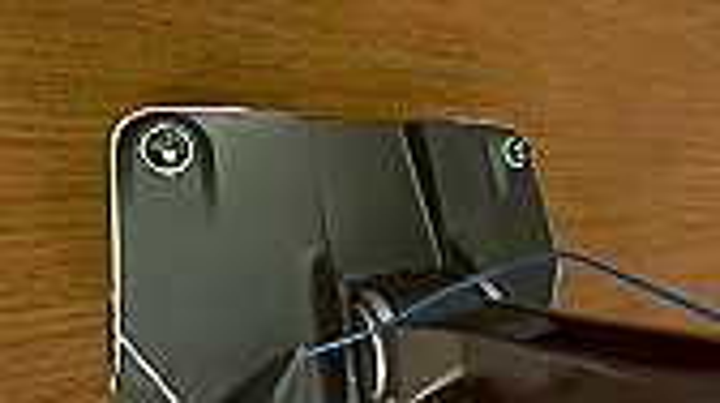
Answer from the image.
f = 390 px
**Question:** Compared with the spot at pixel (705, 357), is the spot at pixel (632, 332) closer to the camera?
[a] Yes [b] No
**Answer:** [b] No

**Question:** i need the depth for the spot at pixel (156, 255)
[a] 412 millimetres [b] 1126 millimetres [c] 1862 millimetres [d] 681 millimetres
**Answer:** [a] 412 millimetres

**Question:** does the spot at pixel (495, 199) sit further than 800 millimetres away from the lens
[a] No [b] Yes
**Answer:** [a] No

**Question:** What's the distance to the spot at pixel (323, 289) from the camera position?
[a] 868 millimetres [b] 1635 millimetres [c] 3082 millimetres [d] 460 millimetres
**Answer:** [d] 460 millimetres

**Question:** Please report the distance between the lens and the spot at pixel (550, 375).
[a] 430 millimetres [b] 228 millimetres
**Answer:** [b] 228 millimetres

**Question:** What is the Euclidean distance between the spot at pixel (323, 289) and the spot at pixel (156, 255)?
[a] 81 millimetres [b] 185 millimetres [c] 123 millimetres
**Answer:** [b] 185 millimetres

